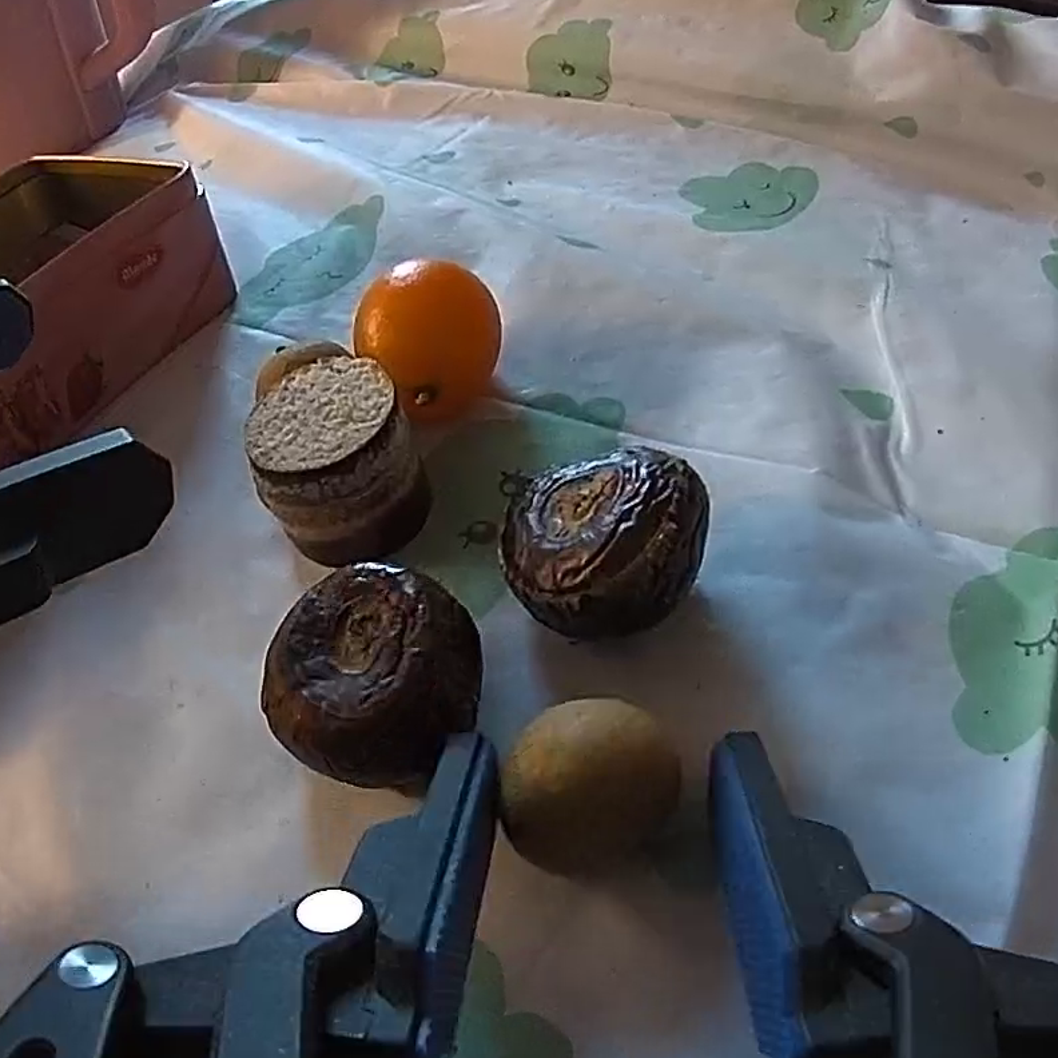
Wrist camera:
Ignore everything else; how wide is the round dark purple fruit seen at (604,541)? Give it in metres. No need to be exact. 0.04 m
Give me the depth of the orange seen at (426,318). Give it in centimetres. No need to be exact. 17 cm
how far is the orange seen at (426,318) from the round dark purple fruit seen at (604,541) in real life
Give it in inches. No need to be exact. 3 in
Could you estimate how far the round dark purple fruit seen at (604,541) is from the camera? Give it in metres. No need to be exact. 0.13 m
